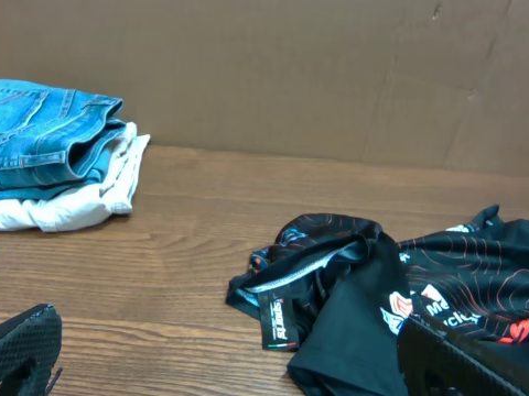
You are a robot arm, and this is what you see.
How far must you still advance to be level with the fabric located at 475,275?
roughly 21.0 centimetres
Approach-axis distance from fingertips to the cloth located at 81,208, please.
roughly 26.2 centimetres
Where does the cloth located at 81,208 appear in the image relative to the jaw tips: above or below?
above
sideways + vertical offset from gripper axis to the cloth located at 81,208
left: 16.0 centimetres, then down: 10.2 centimetres
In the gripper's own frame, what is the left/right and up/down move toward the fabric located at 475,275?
right: 23.9 centimetres, then down: 14.9 centimetres
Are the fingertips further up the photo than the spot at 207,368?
yes
